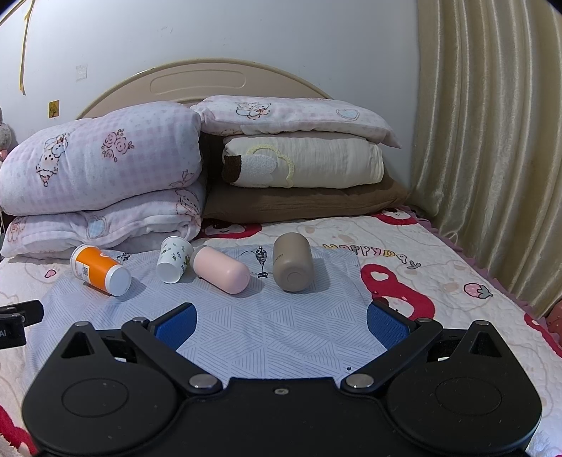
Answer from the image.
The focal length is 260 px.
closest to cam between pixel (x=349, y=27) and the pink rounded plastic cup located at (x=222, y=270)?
the pink rounded plastic cup located at (x=222, y=270)
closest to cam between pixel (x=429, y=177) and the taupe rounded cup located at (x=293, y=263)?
the taupe rounded cup located at (x=293, y=263)
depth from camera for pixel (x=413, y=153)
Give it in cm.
128.2 cm
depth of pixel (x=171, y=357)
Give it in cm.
6.4 cm
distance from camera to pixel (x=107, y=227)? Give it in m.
0.560 m
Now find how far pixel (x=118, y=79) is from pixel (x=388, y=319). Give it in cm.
133.7 cm
